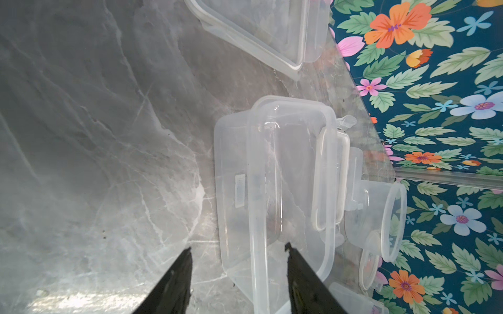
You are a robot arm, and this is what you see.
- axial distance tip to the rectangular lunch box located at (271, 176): 0.135 m.
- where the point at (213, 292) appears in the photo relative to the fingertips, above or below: Below.
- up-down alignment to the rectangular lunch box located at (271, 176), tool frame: 0.038 m down.
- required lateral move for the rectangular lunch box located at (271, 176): Right.
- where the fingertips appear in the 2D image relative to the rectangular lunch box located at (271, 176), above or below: Below.
